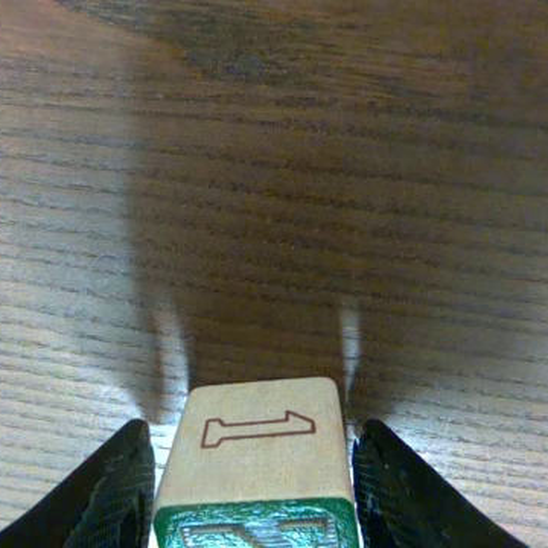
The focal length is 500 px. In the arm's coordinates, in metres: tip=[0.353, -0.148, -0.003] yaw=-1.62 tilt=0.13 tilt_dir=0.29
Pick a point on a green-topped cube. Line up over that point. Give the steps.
Green-topped cube: pixel (253, 448)
Spot straight below the gripper: (243, 449)
Error right in the picture ~ 0.003 m
Error up in the picture ~ 0.009 m
Picture right, in the arm's axes = (cos(yaw), sin(yaw)) = (cos(-1.62), sin(-1.62)) = (-0.049, -0.999)
Picture up, in the arm's axes = (-sin(yaw), cos(yaw)) = (0.999, -0.049)
Move = error right * picture right + error up * picture up = 0.003 * (-0.049, -0.999) + 0.009 * (0.999, -0.049) = (0.009, -0.003) m
Target = tip + move = (0.353, -0.148) + (0.009, -0.003) = (0.362, -0.151) m
Distance to move = sqrt(0.009**2 + (-0.003)**2) = 0.009 m
Already lined up (within 0.02 m)? 0.009 < 0.02, so yes
